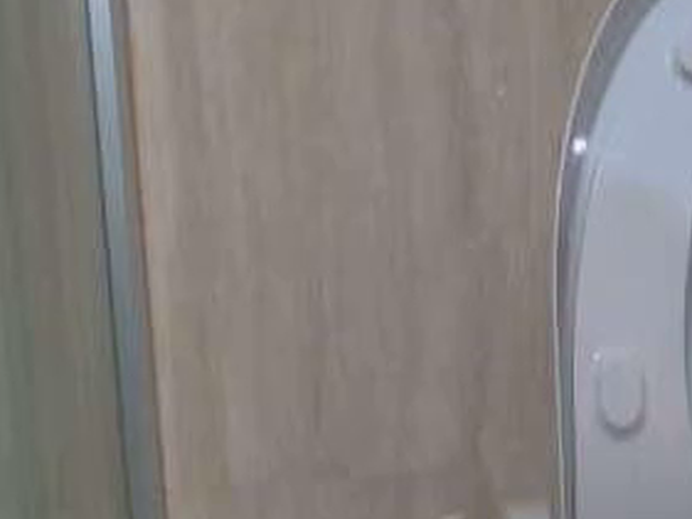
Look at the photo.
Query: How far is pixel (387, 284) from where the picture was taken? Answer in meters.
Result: 0.878
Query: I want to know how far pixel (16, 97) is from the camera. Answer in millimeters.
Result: 810
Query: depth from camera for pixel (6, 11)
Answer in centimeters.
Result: 81.8
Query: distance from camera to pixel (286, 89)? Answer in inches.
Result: 34.8
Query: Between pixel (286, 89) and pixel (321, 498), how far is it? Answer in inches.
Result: 13.3
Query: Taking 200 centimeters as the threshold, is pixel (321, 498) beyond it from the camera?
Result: No
